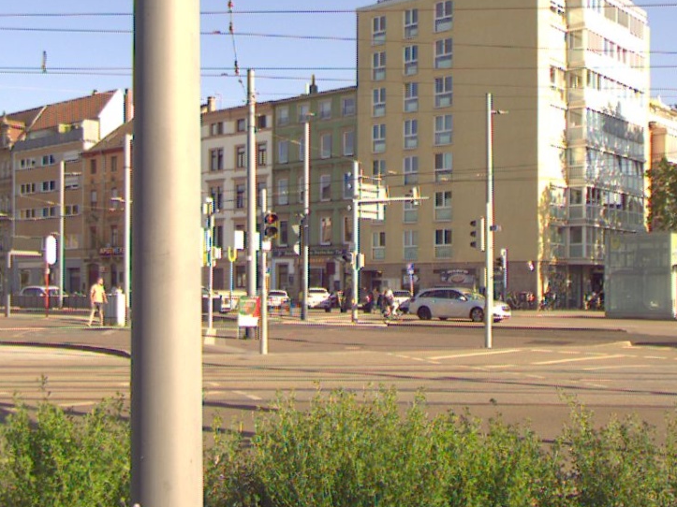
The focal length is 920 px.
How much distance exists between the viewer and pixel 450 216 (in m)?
67.7

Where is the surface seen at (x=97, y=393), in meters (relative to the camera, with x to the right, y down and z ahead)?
(-1.16, 0.65, 4.38)

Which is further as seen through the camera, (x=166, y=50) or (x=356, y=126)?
(x=356, y=126)

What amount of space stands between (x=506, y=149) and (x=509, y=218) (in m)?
4.64

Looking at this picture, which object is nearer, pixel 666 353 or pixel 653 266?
pixel 666 353

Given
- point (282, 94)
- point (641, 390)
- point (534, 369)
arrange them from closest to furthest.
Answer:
1. point (641, 390)
2. point (534, 369)
3. point (282, 94)

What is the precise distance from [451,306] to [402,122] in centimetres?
3236

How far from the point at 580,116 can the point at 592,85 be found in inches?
119

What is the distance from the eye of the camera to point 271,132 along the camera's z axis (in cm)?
7925

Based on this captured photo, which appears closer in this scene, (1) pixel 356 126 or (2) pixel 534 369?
(2) pixel 534 369

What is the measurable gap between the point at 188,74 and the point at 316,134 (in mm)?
73029

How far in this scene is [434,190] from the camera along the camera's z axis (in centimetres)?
6982

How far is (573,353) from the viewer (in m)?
19.7

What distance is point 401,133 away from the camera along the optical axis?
71.1 meters

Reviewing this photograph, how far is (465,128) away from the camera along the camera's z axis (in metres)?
67.1

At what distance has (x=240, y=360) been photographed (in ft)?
57.0

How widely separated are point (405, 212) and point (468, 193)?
19.3ft

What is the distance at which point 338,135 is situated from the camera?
74.8 m

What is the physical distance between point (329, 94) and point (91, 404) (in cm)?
7174

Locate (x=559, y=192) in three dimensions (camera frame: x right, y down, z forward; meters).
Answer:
(15.84, -4.23, 67.26)

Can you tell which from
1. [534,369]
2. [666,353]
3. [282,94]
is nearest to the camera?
[534,369]

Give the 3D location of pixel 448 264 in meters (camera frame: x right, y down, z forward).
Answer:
(8.02, 0.76, 67.73)

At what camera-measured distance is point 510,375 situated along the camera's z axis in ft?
49.2
